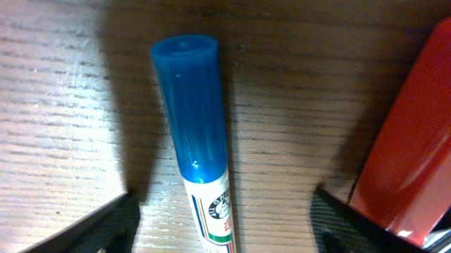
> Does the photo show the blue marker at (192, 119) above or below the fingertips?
Above.
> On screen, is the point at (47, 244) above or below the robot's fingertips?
Below.
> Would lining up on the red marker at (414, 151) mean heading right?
Yes.
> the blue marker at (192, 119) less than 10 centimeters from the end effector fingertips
Yes.
